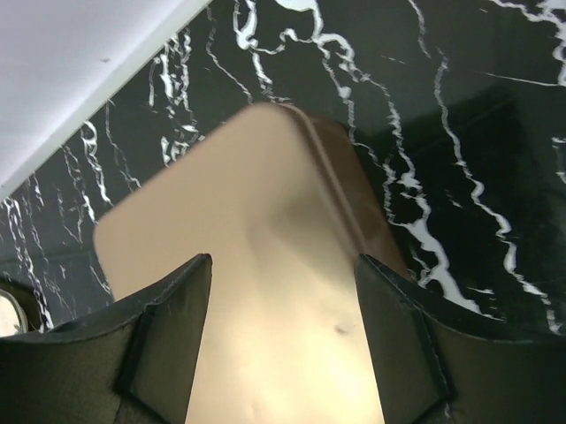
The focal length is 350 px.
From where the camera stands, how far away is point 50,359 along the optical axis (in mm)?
49

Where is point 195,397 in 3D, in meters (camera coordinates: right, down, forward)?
(-0.057, 0.114, 0.215)

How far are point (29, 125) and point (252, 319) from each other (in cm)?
36.8

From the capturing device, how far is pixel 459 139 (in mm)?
188

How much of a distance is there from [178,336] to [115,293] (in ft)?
0.547

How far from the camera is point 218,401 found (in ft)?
0.673

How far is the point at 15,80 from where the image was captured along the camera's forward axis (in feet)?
1.031

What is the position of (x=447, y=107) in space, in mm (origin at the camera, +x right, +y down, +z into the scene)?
(89, -60, 190)

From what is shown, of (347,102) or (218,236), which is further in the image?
(347,102)

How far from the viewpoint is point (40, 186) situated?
0.425 m

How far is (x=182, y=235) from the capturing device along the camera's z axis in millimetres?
203

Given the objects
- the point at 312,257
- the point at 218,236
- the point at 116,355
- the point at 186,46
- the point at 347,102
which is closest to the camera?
the point at 116,355

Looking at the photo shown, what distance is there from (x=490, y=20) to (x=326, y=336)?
0.180 meters

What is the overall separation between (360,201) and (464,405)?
5.29 inches

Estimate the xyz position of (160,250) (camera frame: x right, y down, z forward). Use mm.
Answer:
(-78, 21, 213)

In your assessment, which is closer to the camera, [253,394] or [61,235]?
[253,394]

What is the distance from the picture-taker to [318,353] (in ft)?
0.547

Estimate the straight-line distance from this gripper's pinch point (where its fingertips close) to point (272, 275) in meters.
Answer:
0.028

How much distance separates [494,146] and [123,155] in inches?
12.25

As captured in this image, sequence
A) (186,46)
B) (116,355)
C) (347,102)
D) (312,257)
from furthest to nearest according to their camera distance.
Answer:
(186,46), (347,102), (312,257), (116,355)

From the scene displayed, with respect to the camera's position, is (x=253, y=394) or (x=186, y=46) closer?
(x=253, y=394)

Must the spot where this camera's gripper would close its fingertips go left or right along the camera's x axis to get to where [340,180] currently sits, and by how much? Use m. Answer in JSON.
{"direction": "right", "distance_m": 0.028}

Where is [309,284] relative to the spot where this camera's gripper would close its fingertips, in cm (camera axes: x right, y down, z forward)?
(1.3, 1.3, 1.6)

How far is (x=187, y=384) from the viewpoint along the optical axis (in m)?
0.112

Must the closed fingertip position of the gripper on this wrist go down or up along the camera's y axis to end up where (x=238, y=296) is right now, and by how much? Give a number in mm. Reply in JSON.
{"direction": "down", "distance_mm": 24}

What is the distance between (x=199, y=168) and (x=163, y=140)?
0.466ft

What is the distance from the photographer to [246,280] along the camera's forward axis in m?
0.183
